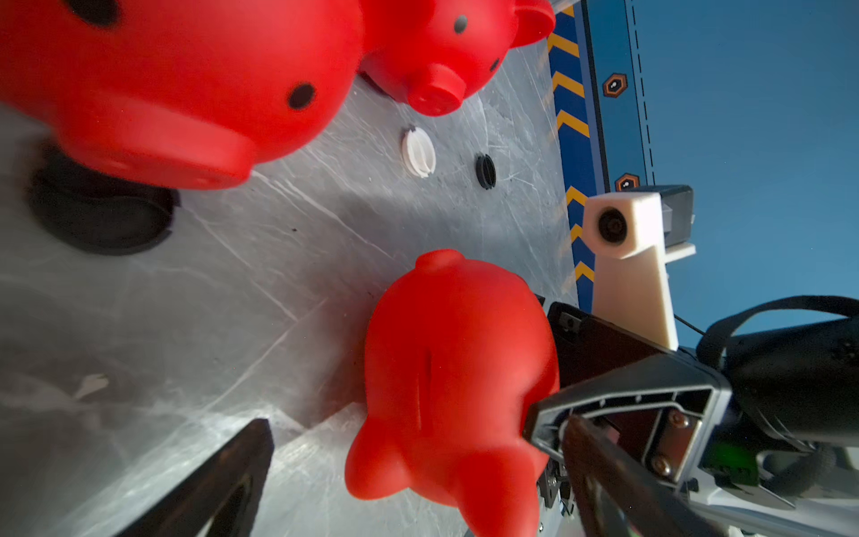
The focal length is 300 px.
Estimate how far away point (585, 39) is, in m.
0.65
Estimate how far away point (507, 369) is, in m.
0.12
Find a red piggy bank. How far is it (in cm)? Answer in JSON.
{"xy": [461, 359], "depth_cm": 12.6}
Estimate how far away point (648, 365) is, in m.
0.14
